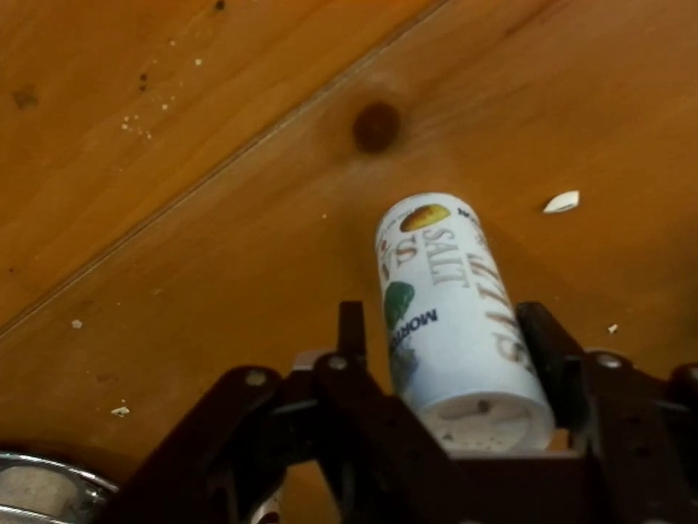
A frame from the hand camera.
Between pixel x=213, y=240 and pixel x=598, y=57, which is further from where the shot was taken?
A) pixel x=213, y=240
B) pixel x=598, y=57
A
Is the gap between the camera and the white bottle at pixel x=440, y=273 smaller than 80 millimeters?
A) No
B) Yes
A
Depth of pixel x=8, y=257 from the viewer?
A) 807 millimeters
B) 210 millimeters
C) 515 millimeters
D) 329 millimeters
B
What's the depth of pixel x=115, y=108 in this frame?
A) 711 millimeters
B) 350 millimeters
C) 1443 millimeters
D) 173 millimeters
D
